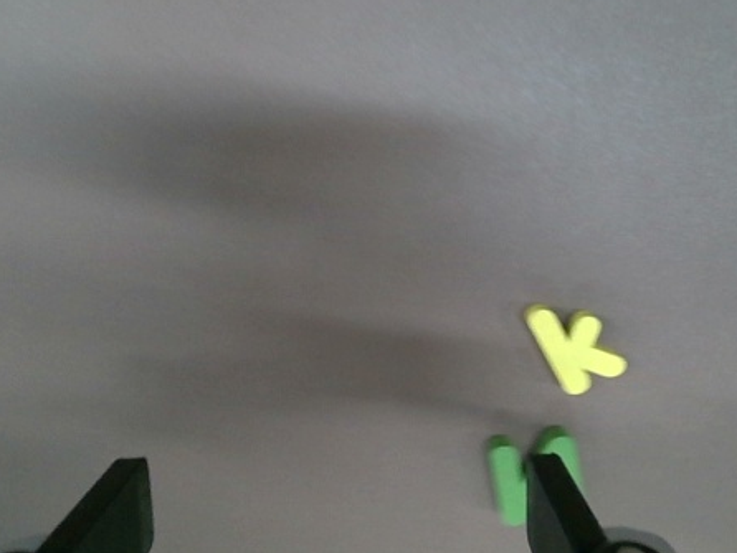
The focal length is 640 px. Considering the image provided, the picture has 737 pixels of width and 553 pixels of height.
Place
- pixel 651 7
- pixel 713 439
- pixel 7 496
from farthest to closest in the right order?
pixel 7 496
pixel 713 439
pixel 651 7

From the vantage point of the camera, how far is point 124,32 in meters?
0.21

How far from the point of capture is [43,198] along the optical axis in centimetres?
22.4

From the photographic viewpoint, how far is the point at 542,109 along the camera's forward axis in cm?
20.6

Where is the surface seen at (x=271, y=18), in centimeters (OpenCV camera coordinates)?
(-3.2, -8.5, 20.5)

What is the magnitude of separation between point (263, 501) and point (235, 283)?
0.09 m

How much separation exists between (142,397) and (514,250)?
14.5 cm

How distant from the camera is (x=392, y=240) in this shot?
0.22m

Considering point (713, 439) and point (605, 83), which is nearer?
point (605, 83)

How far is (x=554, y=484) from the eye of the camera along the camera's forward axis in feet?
0.43

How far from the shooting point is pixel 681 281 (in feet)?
0.71

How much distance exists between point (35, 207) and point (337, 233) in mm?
107

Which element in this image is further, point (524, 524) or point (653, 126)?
point (524, 524)

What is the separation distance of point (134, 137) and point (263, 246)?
57 mm

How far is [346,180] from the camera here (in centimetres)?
21.6

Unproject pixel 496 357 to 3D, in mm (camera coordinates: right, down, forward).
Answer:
(45, 28, 227)

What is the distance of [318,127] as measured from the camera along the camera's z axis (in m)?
0.21

